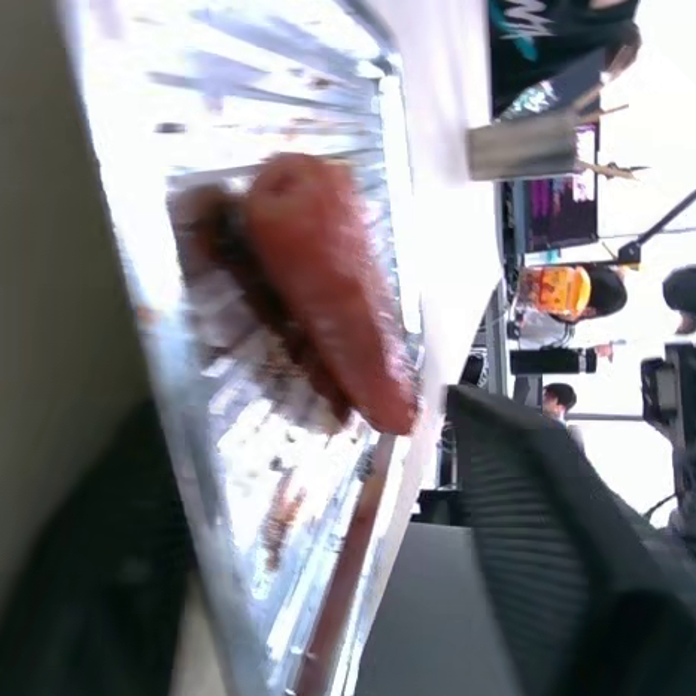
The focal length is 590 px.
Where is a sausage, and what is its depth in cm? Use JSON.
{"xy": [304, 227], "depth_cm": 9.6}
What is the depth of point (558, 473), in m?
0.068
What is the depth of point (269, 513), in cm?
11.6
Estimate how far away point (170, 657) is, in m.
0.070
